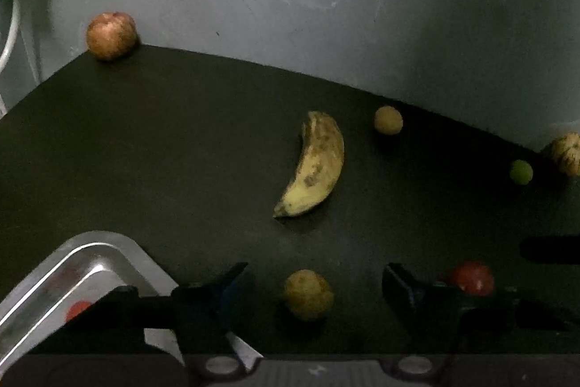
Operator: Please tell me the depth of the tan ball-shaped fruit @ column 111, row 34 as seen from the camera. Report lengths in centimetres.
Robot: 29.0 cm
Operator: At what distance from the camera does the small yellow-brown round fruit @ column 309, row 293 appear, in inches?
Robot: 6.3 in
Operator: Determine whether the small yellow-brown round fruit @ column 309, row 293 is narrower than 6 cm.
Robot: yes
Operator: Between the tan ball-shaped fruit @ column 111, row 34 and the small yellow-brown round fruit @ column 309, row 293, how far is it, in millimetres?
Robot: 351 mm
